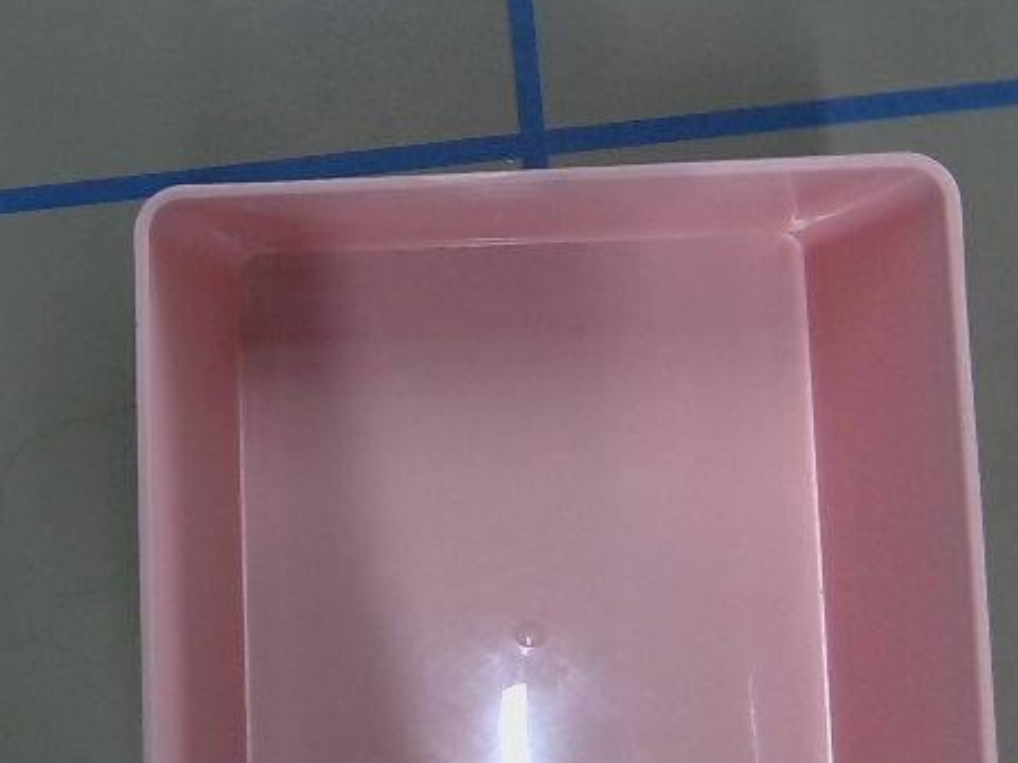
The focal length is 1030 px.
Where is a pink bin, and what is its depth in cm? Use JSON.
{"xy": [534, 492], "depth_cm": 40.2}
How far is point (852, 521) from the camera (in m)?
0.367
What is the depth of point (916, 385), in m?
0.322
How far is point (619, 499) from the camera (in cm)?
39.9
